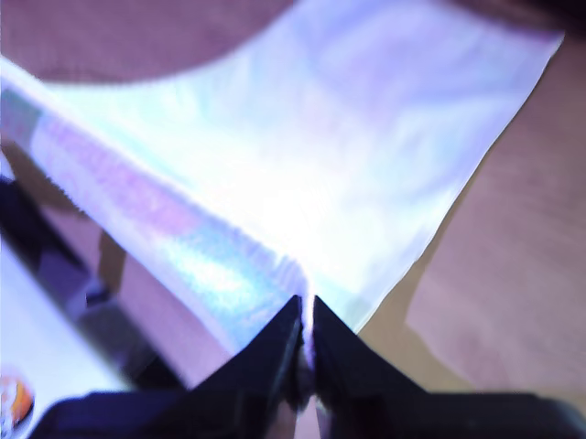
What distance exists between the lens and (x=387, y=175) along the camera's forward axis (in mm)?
332

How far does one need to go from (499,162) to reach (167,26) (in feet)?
1.14

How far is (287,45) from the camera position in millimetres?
401

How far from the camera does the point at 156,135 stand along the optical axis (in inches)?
14.65

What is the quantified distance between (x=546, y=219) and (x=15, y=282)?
0.41 m

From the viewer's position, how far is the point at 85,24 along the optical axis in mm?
444

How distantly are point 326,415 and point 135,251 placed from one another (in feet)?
0.88

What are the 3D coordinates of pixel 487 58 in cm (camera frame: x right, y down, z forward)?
(16.7, -14.4, 36.9)

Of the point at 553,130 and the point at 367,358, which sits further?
the point at 553,130

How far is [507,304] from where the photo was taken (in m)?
0.28

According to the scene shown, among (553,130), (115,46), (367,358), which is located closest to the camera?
(367,358)

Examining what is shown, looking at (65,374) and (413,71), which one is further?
(413,71)

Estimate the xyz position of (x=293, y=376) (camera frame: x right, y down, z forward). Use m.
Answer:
(-0.001, 0.038, 0.103)

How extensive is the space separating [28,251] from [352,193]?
0.888ft

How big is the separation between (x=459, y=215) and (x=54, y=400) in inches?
12.65

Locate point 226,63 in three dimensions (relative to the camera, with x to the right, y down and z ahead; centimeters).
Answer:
(-7.0, -15.2, 39.9)

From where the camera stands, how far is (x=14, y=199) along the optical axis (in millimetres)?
367

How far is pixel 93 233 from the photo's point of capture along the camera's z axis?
1.114ft

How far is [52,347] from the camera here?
309 millimetres

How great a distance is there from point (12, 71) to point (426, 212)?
431mm

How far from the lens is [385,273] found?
299 mm

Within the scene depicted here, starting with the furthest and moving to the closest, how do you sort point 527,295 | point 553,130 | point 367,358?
1. point 553,130
2. point 527,295
3. point 367,358

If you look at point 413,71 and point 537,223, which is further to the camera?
point 413,71
